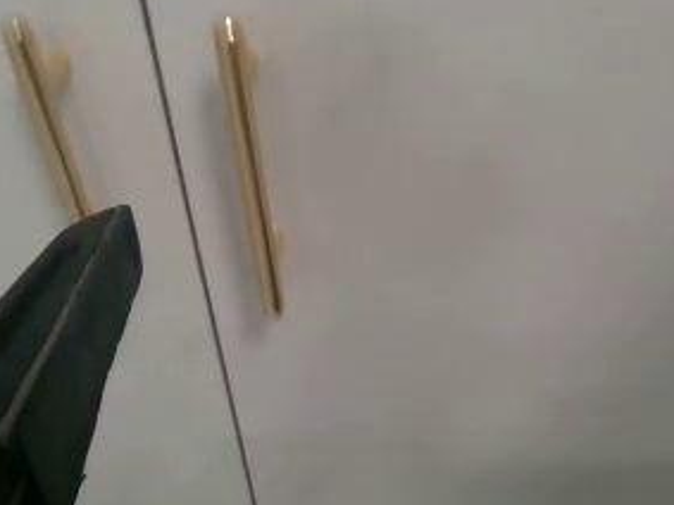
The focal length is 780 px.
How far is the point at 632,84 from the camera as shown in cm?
31.4

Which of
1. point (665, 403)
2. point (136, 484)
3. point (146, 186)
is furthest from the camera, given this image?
point (136, 484)

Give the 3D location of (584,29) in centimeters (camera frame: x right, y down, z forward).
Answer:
(9.7, -8.7, 30.0)

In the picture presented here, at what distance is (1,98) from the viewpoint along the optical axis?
34.1cm

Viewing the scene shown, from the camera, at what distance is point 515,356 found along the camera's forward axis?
0.431 meters

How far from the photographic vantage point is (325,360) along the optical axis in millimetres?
445

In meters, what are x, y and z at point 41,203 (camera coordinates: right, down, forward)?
(-0.141, -0.023, 0.380)

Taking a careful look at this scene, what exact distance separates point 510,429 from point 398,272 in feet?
0.495

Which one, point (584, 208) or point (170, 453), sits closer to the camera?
point (584, 208)

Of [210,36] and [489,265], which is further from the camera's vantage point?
[489,265]

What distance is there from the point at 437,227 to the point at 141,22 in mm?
160

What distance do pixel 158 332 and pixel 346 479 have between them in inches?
7.03

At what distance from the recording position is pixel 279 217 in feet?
1.232

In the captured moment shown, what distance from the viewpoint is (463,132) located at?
33.6cm

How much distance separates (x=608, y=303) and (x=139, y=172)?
0.799ft

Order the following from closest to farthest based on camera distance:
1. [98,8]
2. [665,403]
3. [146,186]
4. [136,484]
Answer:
1. [98,8]
2. [146,186]
3. [665,403]
4. [136,484]

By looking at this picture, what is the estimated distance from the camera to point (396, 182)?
35.6cm

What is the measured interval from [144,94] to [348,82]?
87 millimetres

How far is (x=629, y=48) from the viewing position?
0.997ft

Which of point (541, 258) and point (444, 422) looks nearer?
point (541, 258)

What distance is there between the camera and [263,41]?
31.4 centimetres

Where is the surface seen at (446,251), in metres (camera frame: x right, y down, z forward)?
(0.054, 0.000, 0.382)

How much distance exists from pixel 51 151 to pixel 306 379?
0.640ft
